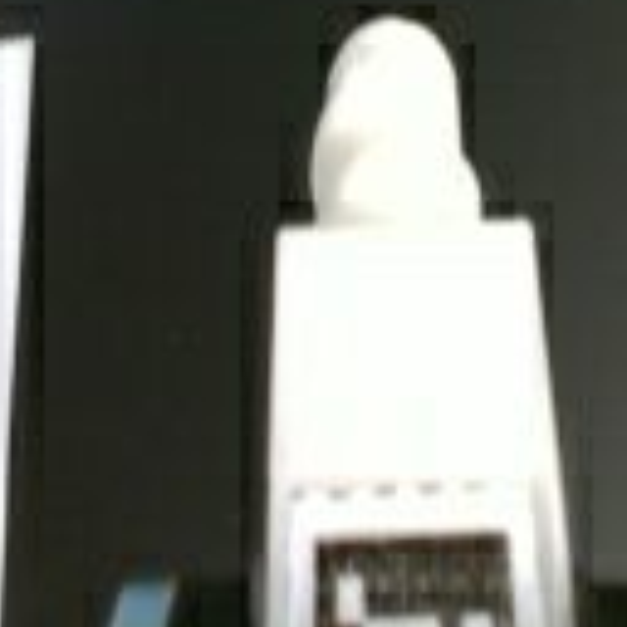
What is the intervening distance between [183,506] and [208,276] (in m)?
0.043

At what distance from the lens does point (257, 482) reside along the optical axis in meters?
0.217

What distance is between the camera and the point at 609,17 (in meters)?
0.280

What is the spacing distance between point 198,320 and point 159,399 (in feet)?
0.058

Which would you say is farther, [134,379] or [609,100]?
[609,100]

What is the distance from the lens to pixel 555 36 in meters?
0.276

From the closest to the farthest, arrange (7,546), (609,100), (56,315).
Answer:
1. (7,546)
2. (56,315)
3. (609,100)

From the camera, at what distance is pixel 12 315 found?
23.0cm

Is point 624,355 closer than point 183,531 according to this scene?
No

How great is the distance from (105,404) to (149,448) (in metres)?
0.015

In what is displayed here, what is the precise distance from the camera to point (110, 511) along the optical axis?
0.699 ft

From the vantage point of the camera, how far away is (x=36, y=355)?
8.94 inches

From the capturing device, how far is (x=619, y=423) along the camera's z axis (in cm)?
22.6

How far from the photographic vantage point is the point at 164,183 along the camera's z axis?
0.814 ft

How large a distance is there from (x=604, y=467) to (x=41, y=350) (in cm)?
16.3

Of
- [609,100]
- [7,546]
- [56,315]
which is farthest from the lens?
[609,100]

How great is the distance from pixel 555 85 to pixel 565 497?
91mm

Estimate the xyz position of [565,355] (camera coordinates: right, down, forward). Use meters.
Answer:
(0.077, 0.007, 0.233)

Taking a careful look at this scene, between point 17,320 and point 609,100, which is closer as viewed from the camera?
point 17,320

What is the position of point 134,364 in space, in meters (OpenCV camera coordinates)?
(-0.051, 0.008, 0.227)

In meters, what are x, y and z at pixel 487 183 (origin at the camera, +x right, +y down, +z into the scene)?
(0.058, -0.024, 0.253)

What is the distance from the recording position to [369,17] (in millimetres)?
275

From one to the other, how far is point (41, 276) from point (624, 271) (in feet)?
0.592
